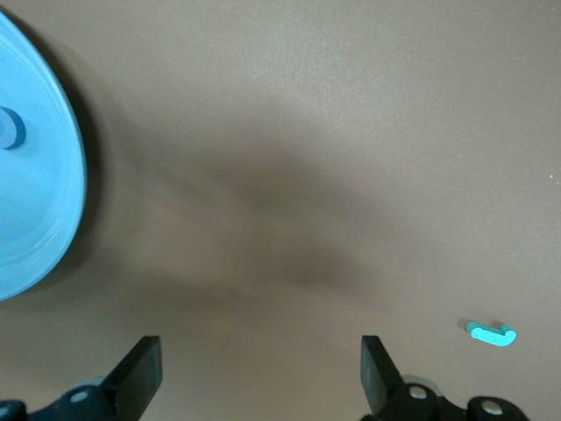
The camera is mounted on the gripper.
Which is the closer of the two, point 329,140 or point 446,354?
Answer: point 329,140
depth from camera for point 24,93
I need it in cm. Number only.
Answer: 19.5
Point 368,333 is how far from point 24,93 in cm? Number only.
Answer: 27.3
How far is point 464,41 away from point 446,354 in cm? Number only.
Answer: 21.7
